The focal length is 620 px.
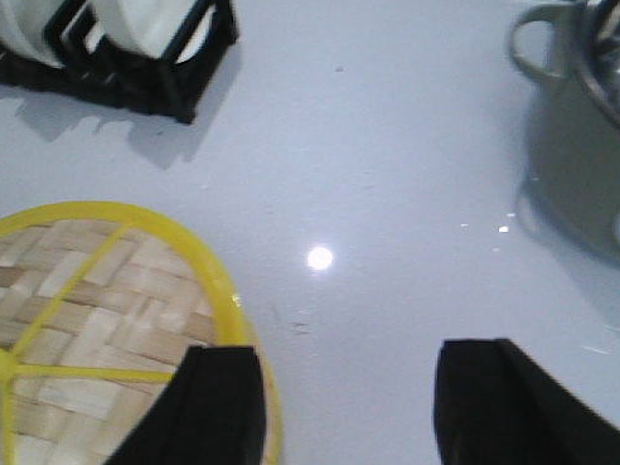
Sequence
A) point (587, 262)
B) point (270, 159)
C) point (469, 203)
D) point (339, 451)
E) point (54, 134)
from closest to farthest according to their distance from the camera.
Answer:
point (339, 451)
point (587, 262)
point (469, 203)
point (270, 159)
point (54, 134)

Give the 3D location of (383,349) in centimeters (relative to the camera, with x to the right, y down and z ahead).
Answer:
(5.4, 8.6, 45.6)

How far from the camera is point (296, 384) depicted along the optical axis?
1.474 ft

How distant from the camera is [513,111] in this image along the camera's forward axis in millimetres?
554

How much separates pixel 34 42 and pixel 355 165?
0.999ft

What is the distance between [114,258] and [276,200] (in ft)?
0.681

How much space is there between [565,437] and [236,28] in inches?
23.11

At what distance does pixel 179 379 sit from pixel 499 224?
43.3 centimetres

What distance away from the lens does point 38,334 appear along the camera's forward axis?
0.317 metres

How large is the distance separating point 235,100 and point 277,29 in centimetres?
9.9

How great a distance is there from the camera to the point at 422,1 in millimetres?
633

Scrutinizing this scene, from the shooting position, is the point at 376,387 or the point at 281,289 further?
the point at 281,289

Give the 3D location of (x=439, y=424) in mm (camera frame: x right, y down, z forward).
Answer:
(21, 31, 102)

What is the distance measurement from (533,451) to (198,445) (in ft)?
0.146

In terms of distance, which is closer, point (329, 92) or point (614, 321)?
point (614, 321)

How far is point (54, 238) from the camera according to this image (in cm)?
36.0

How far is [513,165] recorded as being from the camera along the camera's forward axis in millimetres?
525

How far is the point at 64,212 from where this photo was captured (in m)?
0.375

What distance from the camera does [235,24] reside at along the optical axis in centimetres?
60.4

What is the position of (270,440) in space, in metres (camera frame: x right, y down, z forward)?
(-0.025, 0.133, 0.404)

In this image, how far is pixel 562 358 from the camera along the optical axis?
0.440 m

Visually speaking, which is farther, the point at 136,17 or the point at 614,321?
the point at 136,17

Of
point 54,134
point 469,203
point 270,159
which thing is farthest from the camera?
point 54,134
